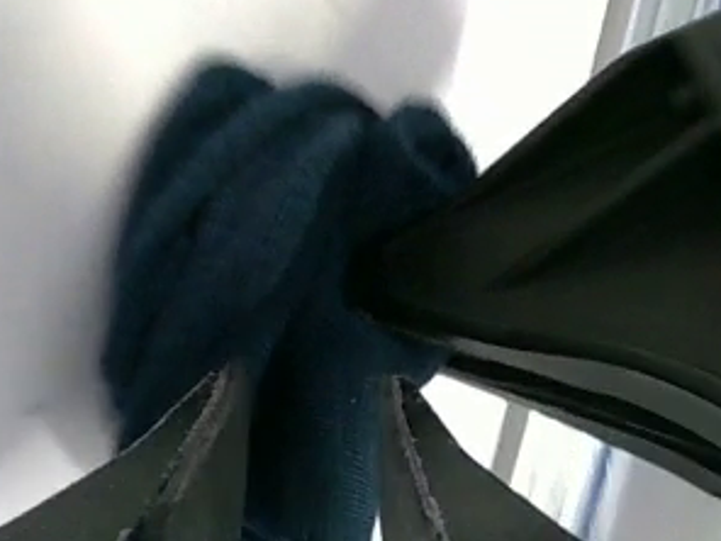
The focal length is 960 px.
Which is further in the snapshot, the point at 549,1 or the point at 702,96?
the point at 549,1

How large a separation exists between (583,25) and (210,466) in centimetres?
19.9

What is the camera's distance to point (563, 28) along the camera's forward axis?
0.258 meters

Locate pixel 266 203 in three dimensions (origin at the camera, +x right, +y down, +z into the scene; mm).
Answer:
(-16, -11, 160)

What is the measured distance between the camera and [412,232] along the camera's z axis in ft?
0.579

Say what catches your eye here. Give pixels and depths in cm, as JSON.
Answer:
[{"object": "navy sock", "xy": [269, 249], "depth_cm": 15.9}]

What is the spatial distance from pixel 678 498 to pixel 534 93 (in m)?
0.257

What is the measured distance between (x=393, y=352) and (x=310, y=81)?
2.09 inches

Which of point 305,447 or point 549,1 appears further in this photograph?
point 549,1

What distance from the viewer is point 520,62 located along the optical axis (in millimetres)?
245

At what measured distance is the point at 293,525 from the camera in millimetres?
168

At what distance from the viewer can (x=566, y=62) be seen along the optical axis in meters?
0.264

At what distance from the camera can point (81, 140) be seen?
0.148 m

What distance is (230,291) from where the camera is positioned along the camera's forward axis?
6.20 inches

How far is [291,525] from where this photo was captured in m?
0.168

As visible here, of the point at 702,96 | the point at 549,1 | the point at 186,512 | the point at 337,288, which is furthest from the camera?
the point at 549,1

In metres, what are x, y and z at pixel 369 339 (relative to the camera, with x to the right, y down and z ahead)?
(0.001, 0.013, 0.176)
